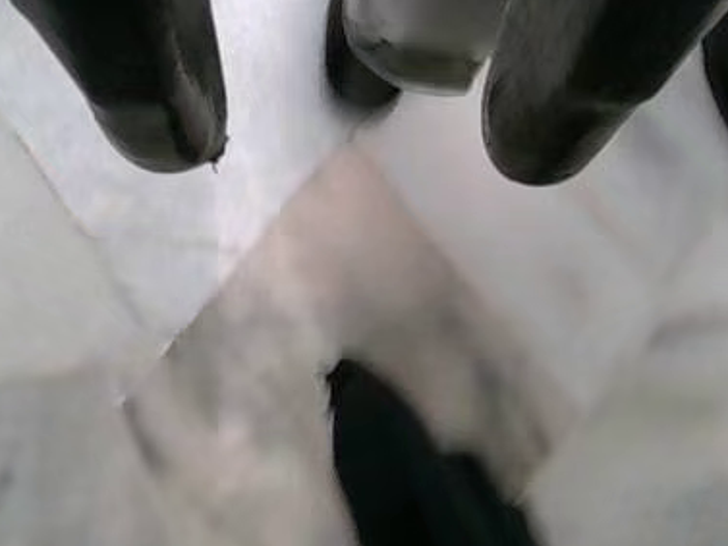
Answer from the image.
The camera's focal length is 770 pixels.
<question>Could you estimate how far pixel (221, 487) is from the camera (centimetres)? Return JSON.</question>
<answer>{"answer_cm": 65}</answer>
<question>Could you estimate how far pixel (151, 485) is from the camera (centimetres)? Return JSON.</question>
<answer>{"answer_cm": 64}</answer>
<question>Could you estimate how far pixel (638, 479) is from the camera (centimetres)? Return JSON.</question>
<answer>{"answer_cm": 70}</answer>
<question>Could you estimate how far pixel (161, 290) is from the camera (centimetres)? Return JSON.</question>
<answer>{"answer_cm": 62}</answer>
